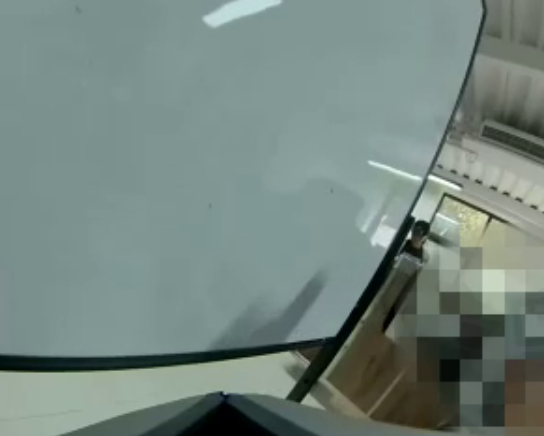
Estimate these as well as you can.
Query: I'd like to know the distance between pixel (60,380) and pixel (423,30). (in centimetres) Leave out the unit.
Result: 165.6
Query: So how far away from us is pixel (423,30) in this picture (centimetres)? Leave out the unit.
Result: 38.6
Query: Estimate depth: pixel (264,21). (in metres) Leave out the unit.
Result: 0.218
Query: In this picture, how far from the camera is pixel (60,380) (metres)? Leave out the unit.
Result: 0.940
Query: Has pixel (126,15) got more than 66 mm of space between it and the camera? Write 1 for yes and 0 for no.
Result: 1
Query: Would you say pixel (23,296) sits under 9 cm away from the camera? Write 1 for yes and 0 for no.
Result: 0
